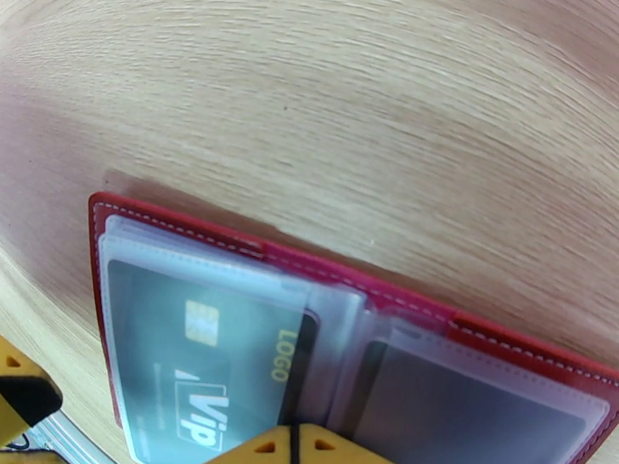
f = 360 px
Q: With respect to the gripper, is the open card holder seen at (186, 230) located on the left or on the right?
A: left
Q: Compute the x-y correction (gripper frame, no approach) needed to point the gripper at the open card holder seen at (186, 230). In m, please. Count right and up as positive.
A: (-0.028, 0.053)
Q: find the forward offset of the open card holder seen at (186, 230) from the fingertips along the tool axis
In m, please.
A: 0.021
